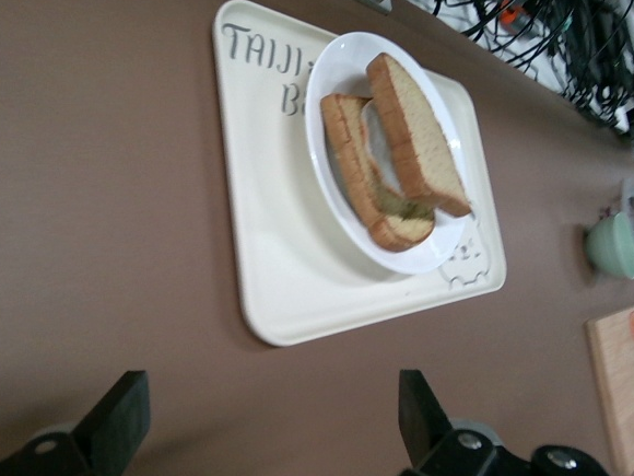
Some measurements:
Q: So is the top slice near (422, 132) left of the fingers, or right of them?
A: Looks like right.
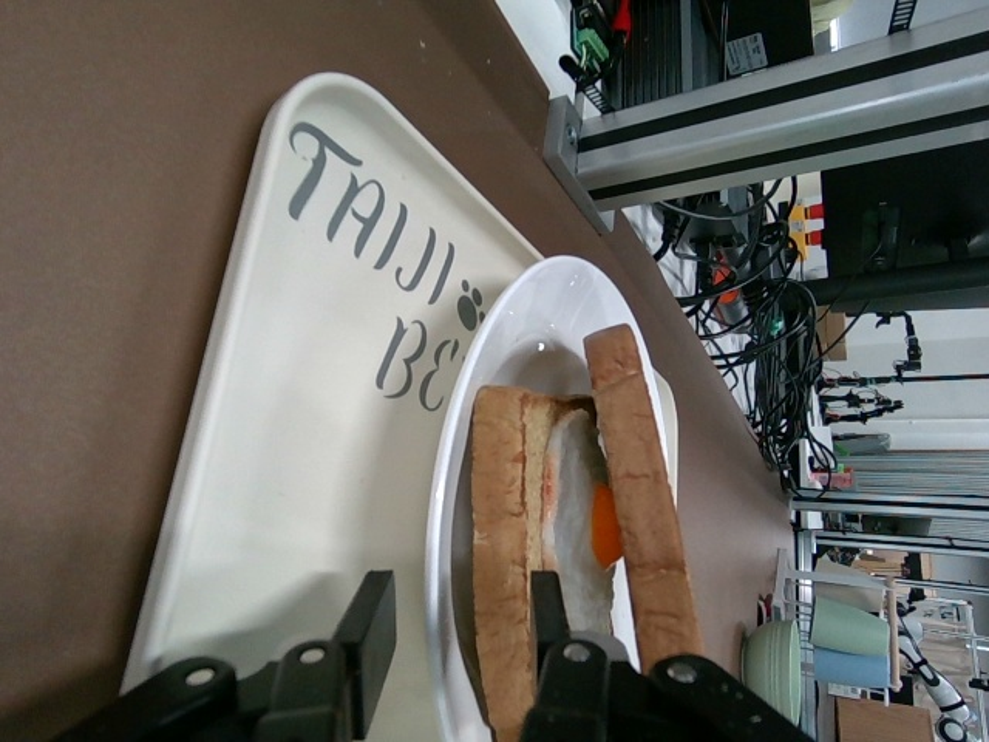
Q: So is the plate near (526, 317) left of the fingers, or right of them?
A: Looks like right.
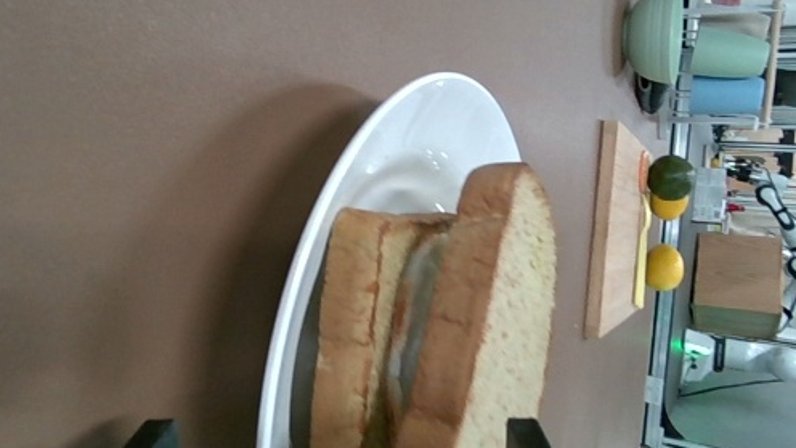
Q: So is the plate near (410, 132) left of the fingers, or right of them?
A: Looks like right.
